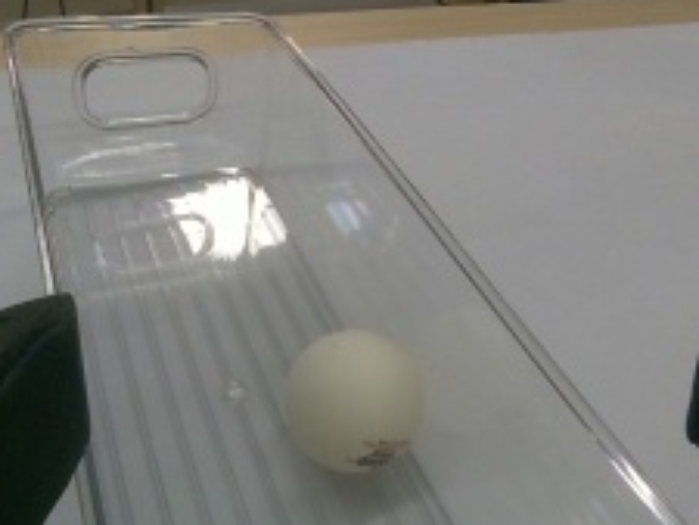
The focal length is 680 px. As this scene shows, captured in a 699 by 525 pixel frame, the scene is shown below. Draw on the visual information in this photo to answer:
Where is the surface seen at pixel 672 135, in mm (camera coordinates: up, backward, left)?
(75, -406, -189)

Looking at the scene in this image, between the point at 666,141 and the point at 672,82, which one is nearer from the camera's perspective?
the point at 666,141

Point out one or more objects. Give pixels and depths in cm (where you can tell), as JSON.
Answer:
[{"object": "ball", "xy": [355, 402], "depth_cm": 18.1}, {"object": "tray", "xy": [128, 79]}]

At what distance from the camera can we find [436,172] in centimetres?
33.9

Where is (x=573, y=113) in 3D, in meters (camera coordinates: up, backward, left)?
(0.088, -0.408, -0.132)

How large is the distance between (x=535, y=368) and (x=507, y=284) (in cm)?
13.2

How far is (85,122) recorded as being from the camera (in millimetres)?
273

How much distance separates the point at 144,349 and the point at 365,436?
0.090m

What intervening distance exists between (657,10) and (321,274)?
51.9cm

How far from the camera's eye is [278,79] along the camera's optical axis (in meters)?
0.268

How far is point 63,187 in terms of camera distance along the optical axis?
0.936 feet

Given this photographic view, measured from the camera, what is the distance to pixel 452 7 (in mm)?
565

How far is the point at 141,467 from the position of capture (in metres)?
0.196

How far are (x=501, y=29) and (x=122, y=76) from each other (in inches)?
12.74

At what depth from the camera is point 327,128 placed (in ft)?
0.768

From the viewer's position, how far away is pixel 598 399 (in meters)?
0.244

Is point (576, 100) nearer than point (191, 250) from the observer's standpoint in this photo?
No

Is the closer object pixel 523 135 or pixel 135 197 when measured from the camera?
pixel 135 197
